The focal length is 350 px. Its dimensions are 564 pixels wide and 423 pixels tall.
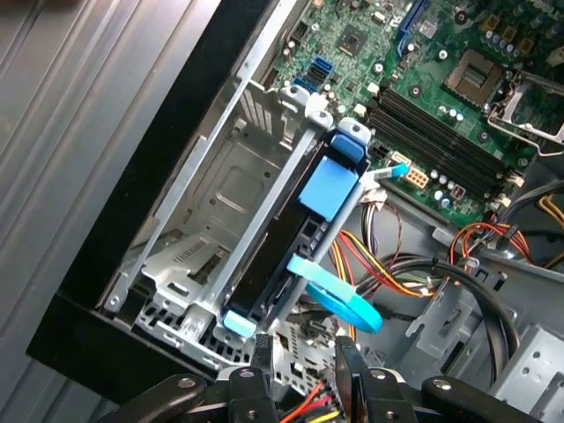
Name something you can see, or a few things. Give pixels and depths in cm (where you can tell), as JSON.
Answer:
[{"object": "disk", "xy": [286, 256], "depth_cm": 18.4}, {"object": "light blue flat cable", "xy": [339, 295]}]

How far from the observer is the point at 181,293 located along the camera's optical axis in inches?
7.53

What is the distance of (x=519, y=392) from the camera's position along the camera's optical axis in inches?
7.18

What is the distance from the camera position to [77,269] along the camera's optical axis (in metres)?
0.162

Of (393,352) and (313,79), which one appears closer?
(313,79)

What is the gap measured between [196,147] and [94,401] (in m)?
0.330

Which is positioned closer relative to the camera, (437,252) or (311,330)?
(311,330)

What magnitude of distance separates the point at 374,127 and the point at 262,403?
27.0 centimetres

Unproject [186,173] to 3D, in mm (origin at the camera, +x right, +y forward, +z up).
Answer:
(-46, 166, 21)

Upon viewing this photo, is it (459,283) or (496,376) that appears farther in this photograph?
(459,283)

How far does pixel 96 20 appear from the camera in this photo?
324 millimetres

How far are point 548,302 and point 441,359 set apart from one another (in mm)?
145

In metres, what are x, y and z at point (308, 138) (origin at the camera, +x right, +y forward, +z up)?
(0.014, 0.178, 0.040)

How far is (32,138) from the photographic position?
0.333 m

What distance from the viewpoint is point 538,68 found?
31.4 cm

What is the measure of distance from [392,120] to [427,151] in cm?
4.3

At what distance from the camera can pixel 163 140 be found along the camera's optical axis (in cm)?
15.8

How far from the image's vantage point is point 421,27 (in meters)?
0.311
